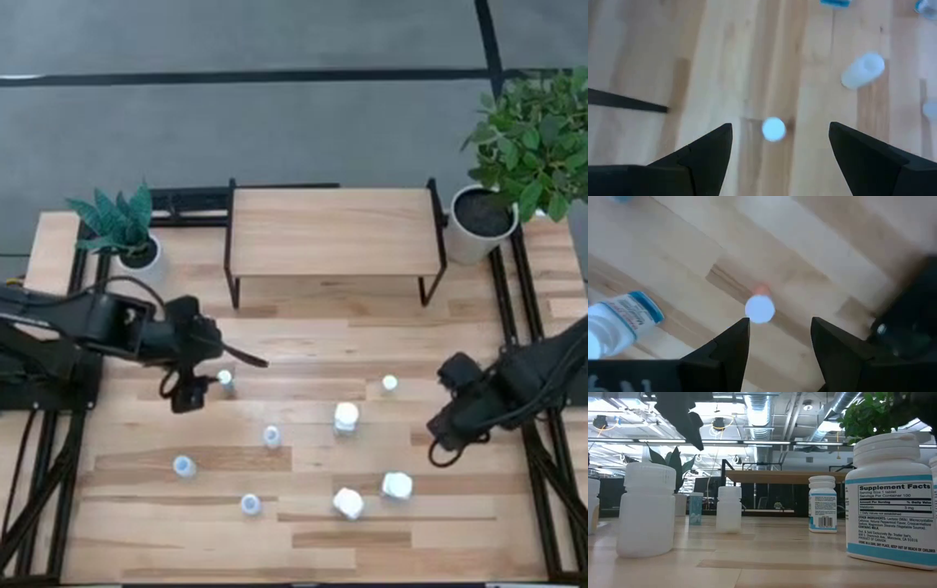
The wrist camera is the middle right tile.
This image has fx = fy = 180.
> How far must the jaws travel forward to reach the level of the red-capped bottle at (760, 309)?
About 0.052 metres along the axis.
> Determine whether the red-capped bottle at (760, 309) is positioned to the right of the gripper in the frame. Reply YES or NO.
NO
